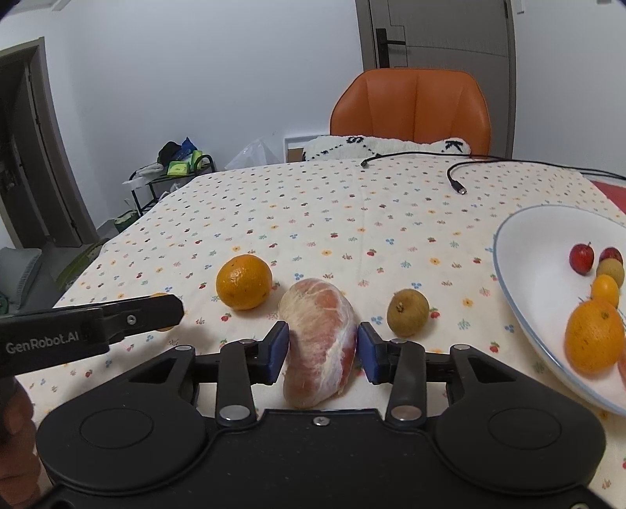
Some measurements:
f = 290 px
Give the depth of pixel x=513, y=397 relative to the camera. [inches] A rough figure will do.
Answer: 2 inches
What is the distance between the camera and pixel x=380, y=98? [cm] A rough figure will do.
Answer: 77 centimeters
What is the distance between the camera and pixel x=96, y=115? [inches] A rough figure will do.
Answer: 63 inches
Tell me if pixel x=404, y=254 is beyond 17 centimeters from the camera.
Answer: Yes
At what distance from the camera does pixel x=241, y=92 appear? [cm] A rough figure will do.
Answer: 147 centimeters
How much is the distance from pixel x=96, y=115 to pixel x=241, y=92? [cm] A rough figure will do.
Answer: 133 centimeters
